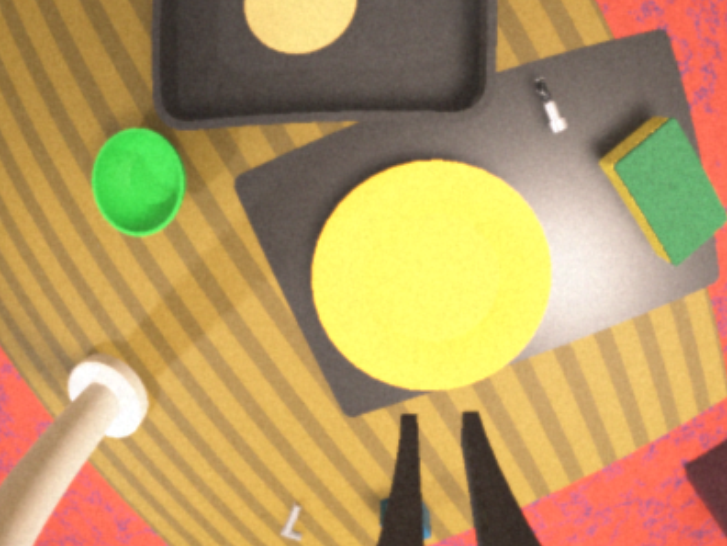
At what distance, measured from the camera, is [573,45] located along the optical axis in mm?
347

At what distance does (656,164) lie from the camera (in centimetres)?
33.5

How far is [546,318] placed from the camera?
1.367 ft

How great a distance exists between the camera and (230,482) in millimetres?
497

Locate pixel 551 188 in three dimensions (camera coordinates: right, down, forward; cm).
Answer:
(15.3, -7.1, 38.3)

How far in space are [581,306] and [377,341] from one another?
185 mm

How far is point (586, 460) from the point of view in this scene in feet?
1.52

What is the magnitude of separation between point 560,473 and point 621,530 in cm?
147.2

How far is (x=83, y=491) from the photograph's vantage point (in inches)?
62.71

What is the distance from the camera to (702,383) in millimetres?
428

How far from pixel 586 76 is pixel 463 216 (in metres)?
0.16

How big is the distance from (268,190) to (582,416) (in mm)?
367

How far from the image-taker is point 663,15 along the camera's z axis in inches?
39.19

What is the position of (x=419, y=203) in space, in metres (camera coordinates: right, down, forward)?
(0.044, -0.055, 0.386)
